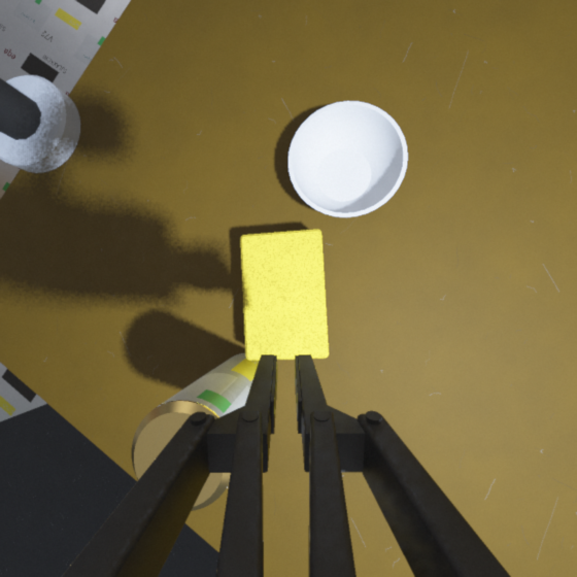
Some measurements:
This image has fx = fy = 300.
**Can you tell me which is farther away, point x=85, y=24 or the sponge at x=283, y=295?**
point x=85, y=24

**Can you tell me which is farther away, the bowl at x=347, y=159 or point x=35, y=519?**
point x=35, y=519

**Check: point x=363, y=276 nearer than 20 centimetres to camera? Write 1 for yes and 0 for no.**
0

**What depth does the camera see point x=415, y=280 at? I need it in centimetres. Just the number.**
26

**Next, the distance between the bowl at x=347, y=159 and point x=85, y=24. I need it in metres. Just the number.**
1.39

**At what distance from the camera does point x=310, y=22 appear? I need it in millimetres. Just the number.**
277

